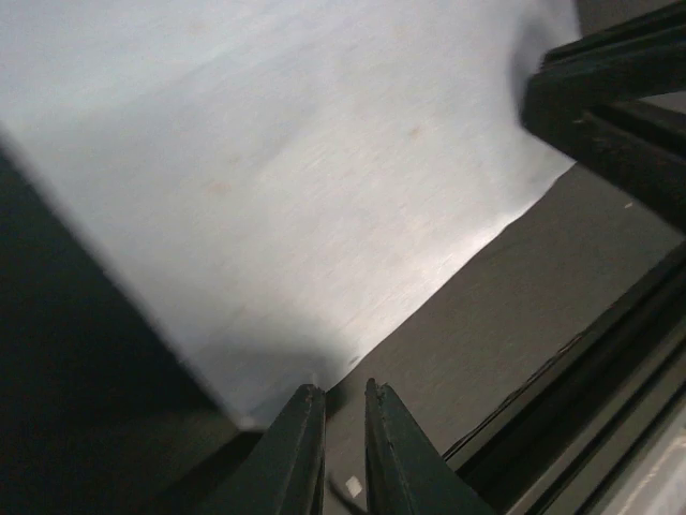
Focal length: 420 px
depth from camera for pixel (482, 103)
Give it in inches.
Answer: 4.3 inches
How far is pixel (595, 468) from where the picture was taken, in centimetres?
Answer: 18.3 centimetres
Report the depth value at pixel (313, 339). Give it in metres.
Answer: 0.096 metres
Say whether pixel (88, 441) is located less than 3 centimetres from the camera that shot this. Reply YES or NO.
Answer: NO
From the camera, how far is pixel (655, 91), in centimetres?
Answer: 8.9 centimetres
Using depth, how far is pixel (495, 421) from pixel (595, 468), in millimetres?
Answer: 77 millimetres
